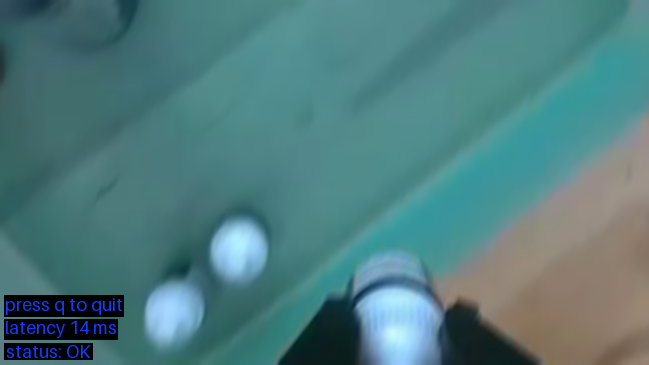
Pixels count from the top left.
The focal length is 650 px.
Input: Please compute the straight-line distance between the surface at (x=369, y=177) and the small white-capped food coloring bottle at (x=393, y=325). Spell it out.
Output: Six inches.
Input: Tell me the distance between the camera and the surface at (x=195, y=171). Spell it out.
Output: Nine inches.
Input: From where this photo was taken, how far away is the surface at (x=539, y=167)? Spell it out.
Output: Nine inches.
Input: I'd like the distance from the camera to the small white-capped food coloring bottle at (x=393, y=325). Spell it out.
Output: Four inches.
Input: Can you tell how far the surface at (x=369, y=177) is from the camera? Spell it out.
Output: Nine inches.
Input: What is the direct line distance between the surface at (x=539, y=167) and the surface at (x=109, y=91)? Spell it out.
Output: Six inches.
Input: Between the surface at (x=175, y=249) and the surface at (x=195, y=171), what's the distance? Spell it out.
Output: One inch.
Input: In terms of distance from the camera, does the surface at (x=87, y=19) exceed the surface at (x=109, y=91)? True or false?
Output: False.
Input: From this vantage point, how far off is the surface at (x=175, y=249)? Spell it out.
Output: Nine inches.
